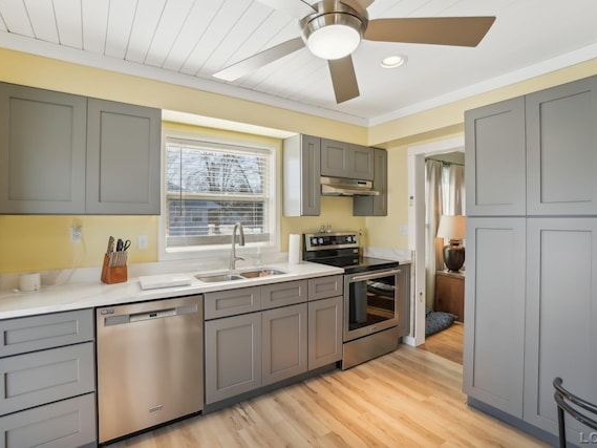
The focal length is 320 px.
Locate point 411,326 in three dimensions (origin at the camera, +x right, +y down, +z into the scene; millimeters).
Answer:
(1227, 1118, 3531)

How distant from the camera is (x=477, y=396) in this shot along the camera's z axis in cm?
234

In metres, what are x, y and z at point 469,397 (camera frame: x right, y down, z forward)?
(1.27, 1.28, 2.42)

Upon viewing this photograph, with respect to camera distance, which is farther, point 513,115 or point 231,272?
point 231,272

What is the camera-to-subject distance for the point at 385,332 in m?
3.29

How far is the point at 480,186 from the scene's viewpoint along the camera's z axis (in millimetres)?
2329

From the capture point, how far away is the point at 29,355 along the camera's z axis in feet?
5.41

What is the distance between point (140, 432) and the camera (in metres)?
2.03

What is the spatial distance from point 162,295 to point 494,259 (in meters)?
2.23

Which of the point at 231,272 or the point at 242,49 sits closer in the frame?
the point at 242,49

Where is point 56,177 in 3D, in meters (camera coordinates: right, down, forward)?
(-1.49, -0.28, 1.93)

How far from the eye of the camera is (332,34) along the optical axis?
4.24 ft

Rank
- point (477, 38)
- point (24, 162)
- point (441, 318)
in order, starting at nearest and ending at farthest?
point (477, 38), point (24, 162), point (441, 318)

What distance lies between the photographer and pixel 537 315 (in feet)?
6.71

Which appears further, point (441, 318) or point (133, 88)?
point (441, 318)

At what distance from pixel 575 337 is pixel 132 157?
9.69ft

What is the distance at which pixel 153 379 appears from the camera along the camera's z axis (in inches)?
79.1

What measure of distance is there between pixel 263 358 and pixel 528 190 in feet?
7.08

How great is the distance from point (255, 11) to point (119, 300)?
1.80 meters

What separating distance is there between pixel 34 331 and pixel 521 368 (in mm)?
2888

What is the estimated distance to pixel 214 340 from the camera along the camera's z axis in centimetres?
223

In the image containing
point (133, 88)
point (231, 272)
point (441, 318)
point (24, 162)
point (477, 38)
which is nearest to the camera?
point (477, 38)

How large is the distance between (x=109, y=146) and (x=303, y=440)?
2.28m
